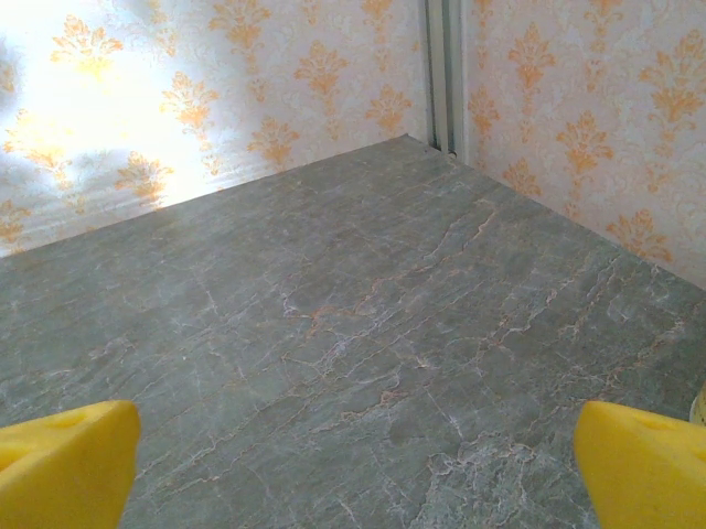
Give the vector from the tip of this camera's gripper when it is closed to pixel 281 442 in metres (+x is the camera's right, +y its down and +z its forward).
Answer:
(-0.038, 0.054, 0.118)

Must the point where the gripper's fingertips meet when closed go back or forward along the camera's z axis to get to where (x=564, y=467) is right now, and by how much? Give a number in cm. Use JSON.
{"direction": "forward", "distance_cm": 8.7}

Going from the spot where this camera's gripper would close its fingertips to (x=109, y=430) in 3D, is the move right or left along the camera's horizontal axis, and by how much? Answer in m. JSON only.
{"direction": "left", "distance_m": 0.048}

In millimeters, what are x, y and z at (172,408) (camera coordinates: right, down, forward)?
(-103, 82, 239)

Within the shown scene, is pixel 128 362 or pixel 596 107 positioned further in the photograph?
pixel 596 107

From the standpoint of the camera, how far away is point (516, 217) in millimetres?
345

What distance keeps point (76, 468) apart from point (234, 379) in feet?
0.593

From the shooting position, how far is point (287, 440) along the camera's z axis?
8.34 inches

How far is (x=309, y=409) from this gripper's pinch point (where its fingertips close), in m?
0.140

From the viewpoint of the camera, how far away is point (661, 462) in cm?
6.9

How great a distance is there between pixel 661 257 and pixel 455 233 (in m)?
0.156

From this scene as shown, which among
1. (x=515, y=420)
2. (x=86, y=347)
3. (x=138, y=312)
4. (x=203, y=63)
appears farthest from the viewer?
(x=203, y=63)

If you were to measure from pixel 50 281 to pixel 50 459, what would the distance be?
14.97 inches

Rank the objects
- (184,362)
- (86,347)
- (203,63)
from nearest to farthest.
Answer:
(184,362) → (86,347) → (203,63)

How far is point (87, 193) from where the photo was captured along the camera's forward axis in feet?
1.445

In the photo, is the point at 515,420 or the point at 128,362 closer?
the point at 515,420

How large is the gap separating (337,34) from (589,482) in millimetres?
471

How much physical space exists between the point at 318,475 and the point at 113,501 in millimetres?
125

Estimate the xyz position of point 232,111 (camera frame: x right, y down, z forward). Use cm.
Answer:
(-13.3, -15.8, 45.5)

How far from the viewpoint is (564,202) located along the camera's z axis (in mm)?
404

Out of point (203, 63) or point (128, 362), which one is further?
point (203, 63)

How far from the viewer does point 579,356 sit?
226 millimetres

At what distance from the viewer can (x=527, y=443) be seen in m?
0.191

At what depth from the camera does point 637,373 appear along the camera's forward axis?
0.211m

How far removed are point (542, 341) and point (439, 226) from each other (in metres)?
0.139

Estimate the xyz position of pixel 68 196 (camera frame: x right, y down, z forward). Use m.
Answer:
(-0.294, -0.065, 0.435)

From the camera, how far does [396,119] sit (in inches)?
20.74
